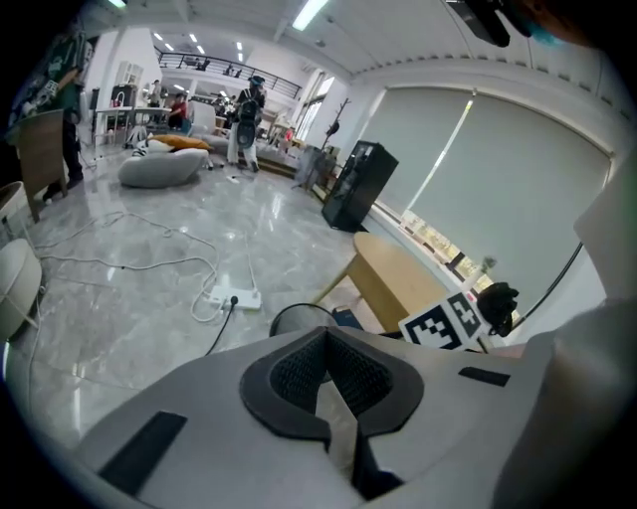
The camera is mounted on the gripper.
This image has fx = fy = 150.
[request] Point to the white power strip. (Use n/a if it's out of view.)
[reply] (249, 300)
[request] Check if pixel (231, 188) is closer to camera than pixel (202, 317).
[reply] No
[request] Give me the depth of pixel (447, 248). (Unit: cm)
[reply] 139.8
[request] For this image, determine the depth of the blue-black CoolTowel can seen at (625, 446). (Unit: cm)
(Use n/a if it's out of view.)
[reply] n/a
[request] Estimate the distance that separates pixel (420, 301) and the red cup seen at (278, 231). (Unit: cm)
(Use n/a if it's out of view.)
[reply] n/a
